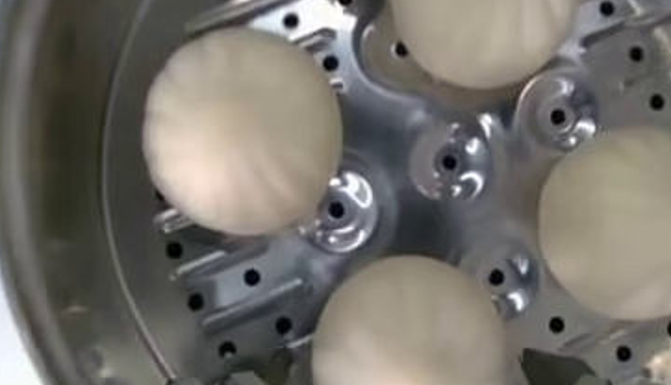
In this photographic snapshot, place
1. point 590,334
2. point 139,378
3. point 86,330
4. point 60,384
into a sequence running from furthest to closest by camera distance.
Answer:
point 590,334, point 139,378, point 86,330, point 60,384

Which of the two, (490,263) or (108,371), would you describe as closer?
(108,371)

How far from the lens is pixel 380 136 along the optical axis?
253mm

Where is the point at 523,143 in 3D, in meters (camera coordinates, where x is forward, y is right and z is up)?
(0.250, 0.079, 0.021)

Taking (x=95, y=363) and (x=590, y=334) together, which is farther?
(x=590, y=334)

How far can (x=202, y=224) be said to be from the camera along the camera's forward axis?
9.14 inches

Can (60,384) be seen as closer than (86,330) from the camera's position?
Yes

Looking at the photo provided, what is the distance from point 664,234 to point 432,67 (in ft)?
0.35

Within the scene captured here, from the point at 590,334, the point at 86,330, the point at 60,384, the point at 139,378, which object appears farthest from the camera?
the point at 590,334

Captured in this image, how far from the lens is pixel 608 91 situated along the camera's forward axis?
0.25 meters

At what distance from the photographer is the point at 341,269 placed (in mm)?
249

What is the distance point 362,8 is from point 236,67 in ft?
0.23

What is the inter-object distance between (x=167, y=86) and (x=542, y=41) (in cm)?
13.7

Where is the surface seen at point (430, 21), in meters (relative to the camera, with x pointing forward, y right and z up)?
(0.228, 0.036, 0.064)

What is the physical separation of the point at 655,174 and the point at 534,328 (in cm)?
8.0

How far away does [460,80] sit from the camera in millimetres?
239

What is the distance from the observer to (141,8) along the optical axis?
9.92 inches

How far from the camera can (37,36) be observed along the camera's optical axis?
0.20 m

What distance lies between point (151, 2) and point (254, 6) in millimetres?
41

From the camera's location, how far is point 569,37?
0.25 meters

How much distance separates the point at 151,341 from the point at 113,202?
0.187 feet

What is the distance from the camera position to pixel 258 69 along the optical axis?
216mm

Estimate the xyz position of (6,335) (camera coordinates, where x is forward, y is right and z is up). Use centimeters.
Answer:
(39.7, -20.9, -9.2)
